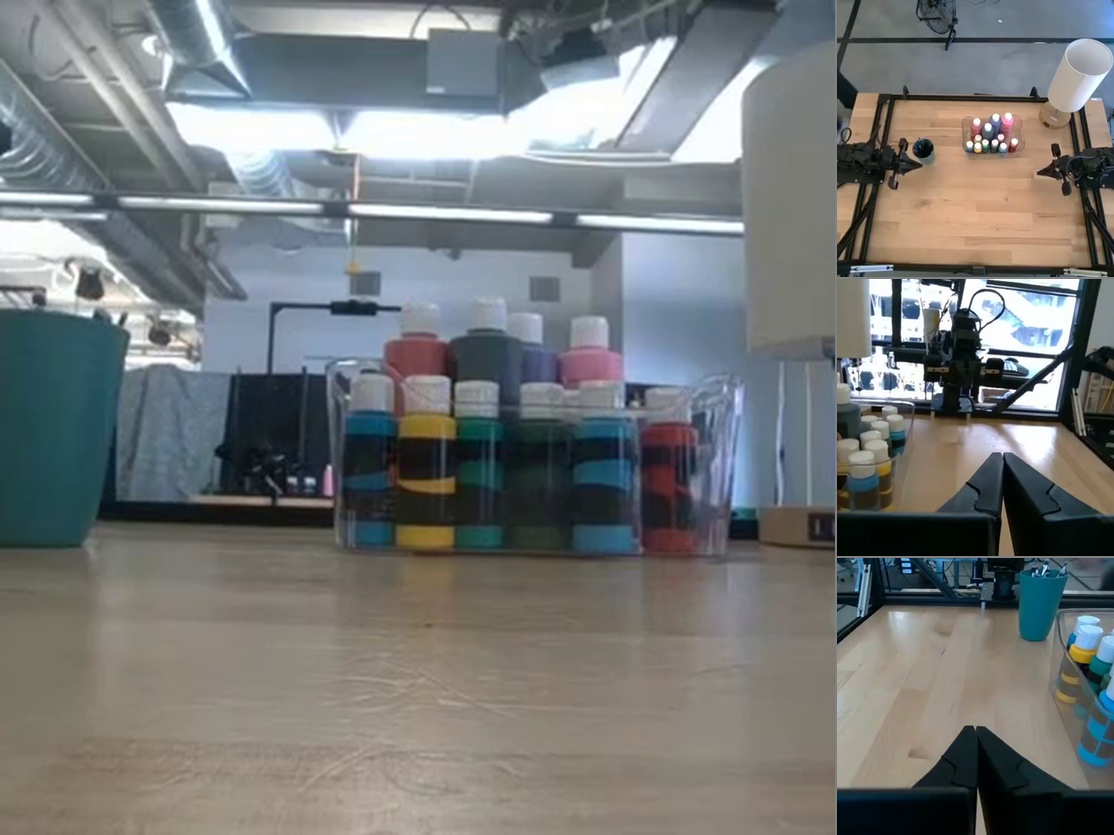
Check whether the distance from the camera to the spot at (868, 695) exceeds 60 cm.
=> No
Estimate depth: the spot at (952, 723).
=> 31.7 cm
I'd like the distance from the camera to the spot at (942, 751).
=> 28.0 cm
what is distance of the spot at (921, 613) to the camera
=> 65.8 cm
Ranking the spot at (1027, 678) and the spot at (860, 743) by distance from the camera, which comes out farther?
=> The spot at (1027, 678)
